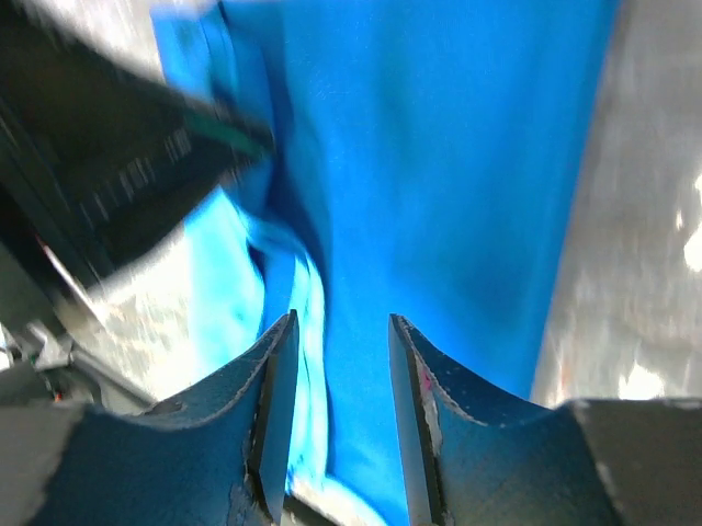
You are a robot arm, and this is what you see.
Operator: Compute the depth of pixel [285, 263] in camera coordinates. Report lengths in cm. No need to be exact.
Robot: About 20 cm
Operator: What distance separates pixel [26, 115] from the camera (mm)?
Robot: About 101 mm
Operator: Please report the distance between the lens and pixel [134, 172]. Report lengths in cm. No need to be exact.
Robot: About 13 cm
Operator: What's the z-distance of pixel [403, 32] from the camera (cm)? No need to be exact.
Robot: About 14 cm
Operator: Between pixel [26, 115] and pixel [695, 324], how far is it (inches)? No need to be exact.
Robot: About 7 in
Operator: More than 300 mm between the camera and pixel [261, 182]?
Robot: No
